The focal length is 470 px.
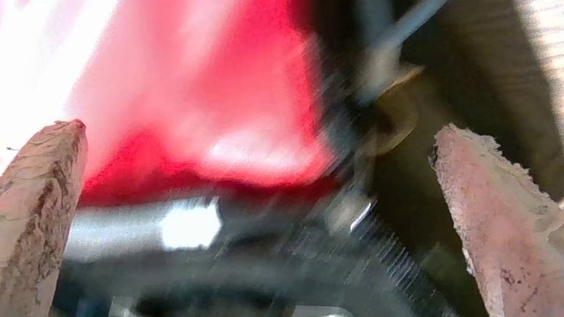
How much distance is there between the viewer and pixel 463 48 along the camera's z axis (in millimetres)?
274

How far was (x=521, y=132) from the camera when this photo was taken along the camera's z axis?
12.14 inches

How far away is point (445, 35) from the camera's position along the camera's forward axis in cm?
26.8

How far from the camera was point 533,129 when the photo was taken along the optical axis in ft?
1.001

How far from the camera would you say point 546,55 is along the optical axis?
271 millimetres

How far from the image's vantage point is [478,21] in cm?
26.4
